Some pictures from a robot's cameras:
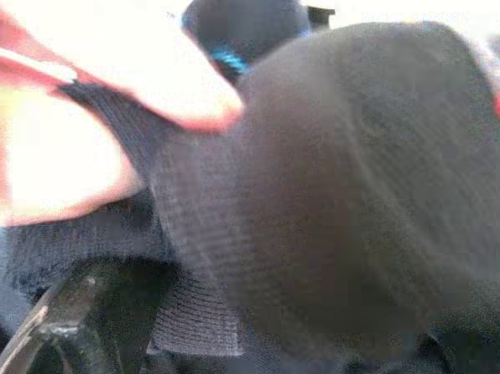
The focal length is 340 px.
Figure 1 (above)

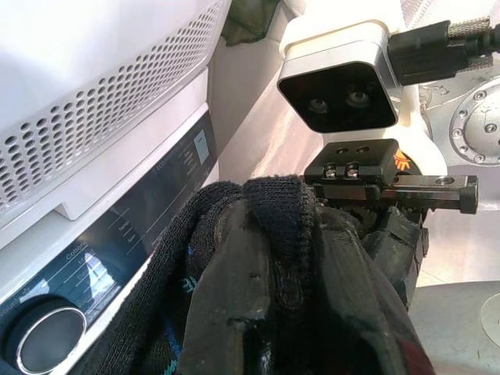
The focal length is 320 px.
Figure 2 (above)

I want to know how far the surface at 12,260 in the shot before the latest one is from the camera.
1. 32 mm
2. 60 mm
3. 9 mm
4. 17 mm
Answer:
2. 60 mm
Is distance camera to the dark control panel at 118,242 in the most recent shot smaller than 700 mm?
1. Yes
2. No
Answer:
1. Yes
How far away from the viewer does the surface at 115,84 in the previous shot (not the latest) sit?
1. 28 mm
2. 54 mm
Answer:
2. 54 mm
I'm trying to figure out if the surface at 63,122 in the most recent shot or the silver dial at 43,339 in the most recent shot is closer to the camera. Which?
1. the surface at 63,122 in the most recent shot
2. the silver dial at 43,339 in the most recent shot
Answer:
1. the surface at 63,122 in the most recent shot
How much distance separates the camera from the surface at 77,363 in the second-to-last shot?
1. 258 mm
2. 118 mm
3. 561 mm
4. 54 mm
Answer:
4. 54 mm
